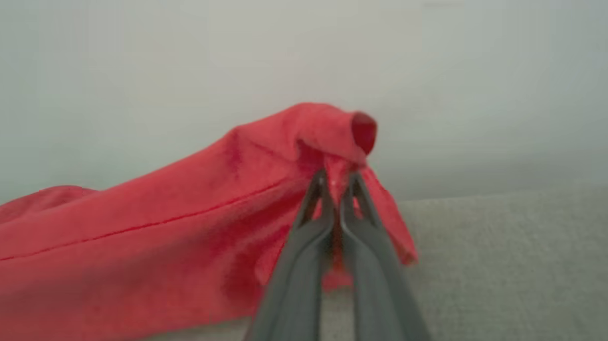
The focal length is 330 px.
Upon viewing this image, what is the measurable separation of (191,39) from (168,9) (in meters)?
0.033

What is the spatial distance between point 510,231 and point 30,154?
551 millimetres

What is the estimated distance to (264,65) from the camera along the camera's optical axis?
0.332m

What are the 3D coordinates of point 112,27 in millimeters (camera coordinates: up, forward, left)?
(145, 339, 193)

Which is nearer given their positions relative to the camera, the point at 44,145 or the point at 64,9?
the point at 64,9

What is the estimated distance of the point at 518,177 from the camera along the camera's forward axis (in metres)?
0.347

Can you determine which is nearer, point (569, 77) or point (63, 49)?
point (569, 77)

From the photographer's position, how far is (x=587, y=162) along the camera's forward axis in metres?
0.326

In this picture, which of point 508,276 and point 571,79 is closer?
point 508,276

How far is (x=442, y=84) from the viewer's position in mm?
308

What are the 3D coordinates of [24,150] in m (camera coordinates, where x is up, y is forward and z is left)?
(0.027, 0.447, 0.365)

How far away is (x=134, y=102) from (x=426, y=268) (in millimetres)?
356

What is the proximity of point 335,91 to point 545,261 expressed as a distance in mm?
236

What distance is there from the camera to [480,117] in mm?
319

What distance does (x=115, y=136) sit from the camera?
16.18 inches

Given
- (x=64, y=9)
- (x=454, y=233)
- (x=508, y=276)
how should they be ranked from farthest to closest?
(x=64, y=9)
(x=454, y=233)
(x=508, y=276)

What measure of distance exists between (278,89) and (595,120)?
13.03 inches

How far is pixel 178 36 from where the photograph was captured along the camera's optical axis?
0.332 m

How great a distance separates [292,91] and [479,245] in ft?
0.777

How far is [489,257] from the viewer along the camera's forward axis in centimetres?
16.7

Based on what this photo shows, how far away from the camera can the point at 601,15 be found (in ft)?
0.827

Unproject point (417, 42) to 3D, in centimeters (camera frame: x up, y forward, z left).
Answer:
(12.0, 29.2, -10.6)

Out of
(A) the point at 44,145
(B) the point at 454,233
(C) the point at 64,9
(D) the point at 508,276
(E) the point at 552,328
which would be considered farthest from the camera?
(A) the point at 44,145
